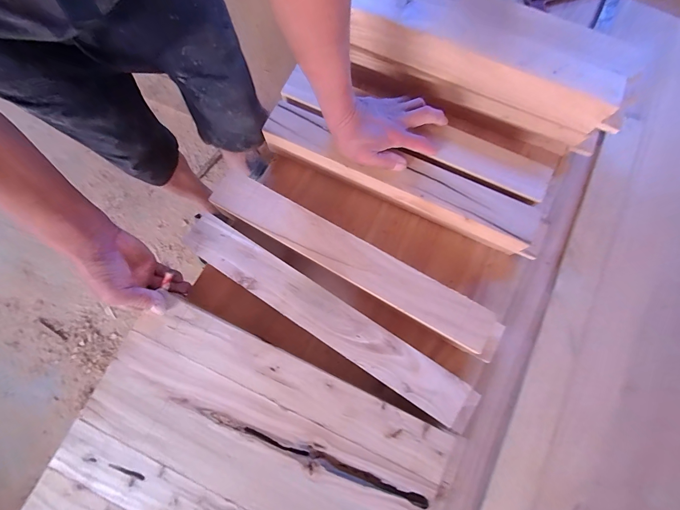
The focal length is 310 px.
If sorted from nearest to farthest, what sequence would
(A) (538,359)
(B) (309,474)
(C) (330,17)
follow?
(C) (330,17), (B) (309,474), (A) (538,359)

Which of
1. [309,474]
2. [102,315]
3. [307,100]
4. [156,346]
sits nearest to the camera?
[309,474]

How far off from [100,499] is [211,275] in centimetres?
29.4

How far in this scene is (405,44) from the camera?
488 mm

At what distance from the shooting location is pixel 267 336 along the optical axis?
453 mm

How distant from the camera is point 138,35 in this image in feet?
1.566

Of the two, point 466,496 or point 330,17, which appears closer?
point 330,17

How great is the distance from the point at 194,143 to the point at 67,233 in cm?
101.4

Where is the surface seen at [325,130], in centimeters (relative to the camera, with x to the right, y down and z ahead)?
(-2.1, -19.0, 48.4)

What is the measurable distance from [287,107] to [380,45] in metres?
0.180

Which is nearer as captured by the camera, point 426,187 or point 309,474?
point 309,474

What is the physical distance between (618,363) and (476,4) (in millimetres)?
585

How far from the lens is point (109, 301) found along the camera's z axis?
0.380m

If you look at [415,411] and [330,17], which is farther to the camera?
[415,411]

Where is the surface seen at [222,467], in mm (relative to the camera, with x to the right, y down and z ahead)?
(-141, 257, 376)

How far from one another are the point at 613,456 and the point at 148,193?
55.04 inches

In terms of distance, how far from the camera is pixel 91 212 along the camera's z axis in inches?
15.23

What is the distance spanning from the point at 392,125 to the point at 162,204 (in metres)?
1.012

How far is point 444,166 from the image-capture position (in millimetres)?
475

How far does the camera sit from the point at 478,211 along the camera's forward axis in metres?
0.457

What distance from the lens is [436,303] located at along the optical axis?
421mm

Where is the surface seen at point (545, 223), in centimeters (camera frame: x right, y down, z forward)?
(33.7, -5.1, 50.3)

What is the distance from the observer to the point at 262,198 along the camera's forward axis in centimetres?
45.9
